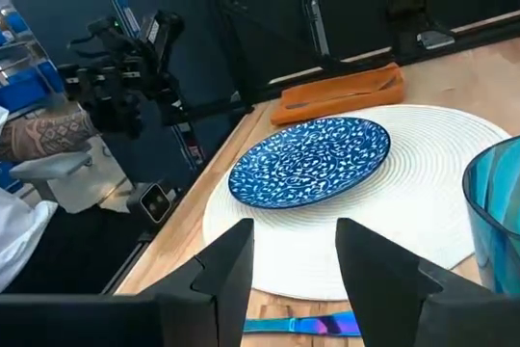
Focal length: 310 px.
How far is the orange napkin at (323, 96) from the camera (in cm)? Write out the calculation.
True size ≈ 23.3 cm
Edge pixels: (278, 105), (403, 81)
Size in the image = √((403 - 278)² + (105 - 81)²) = 127 px
Distance from the camera = focal length · true size / size in the image = 310 · 23.3 / 127 = 56.9 cm
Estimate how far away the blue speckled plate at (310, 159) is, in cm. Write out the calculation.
True size ≈ 20.6 cm
Edge pixels: (229, 189), (389, 136)
Size in the image = √((389 - 229)² + (189 - 136)²) = 169 px
Distance from the camera = focal length · true size / size in the image = 310 · 20.6 / 169 = 37.8 cm
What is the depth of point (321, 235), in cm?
30.2
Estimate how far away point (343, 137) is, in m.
0.434
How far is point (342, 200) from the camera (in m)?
0.334
